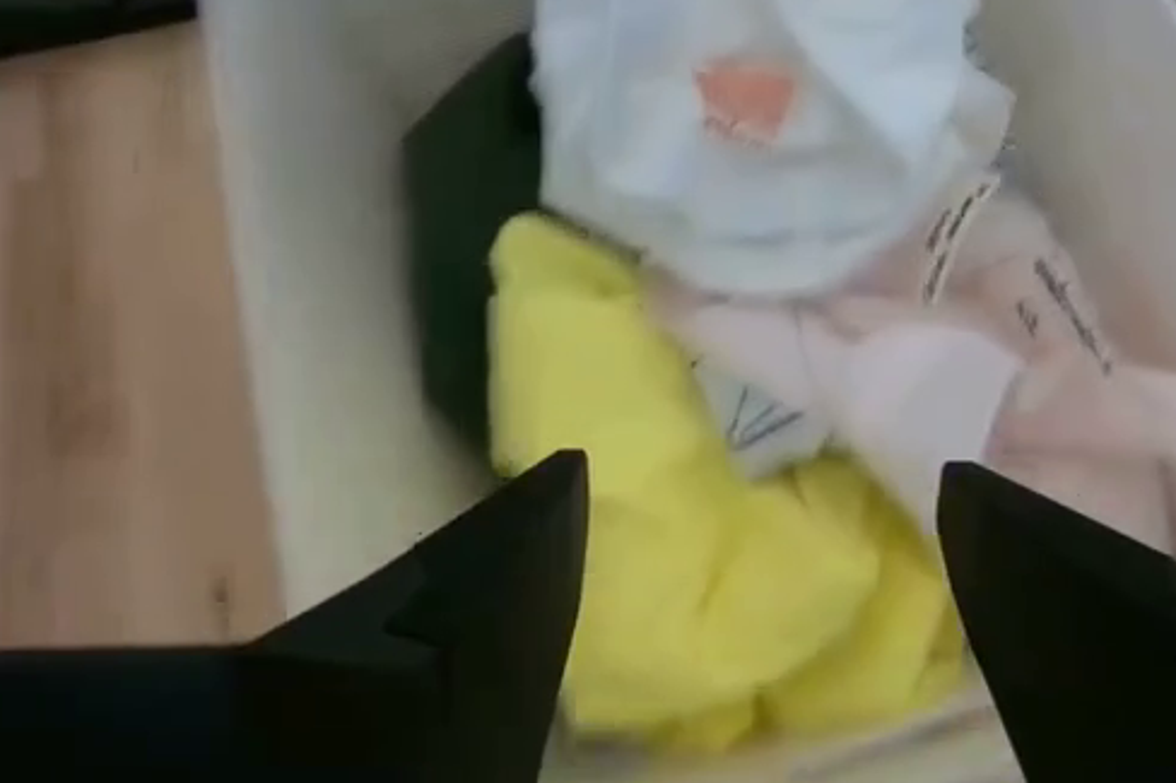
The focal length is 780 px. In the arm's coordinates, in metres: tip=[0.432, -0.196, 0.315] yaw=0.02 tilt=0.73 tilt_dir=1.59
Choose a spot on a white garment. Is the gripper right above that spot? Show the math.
White garment: pixel (753, 63)
Where the gripper would land: (726, 580)
Offset right in the picture: about 0.009 m
Offset up in the picture: about 0.159 m
Picture right, in the arm's axes = (cos(yaw), sin(yaw)) = (cos(0.02), sin(0.02)) = (1.000, 0.020)
Picture up, in the arm's axes = (-sin(yaw), cos(yaw)) = (-0.020, 1.000)
Move = offset right * picture right + offset up * picture up = 0.009 * (1.000, 0.020) + 0.159 * (-0.020, 1.000) = (0.006, 0.159) m
Goal = tip + move = (0.432, -0.196) + (0.006, 0.159) = (0.438, -0.037) m
Distance to move = sqrt(0.006^2 + 0.159^2) = 0.159 m
Lined up (within 0.02 m)? 0.159 >= 0.02, so no
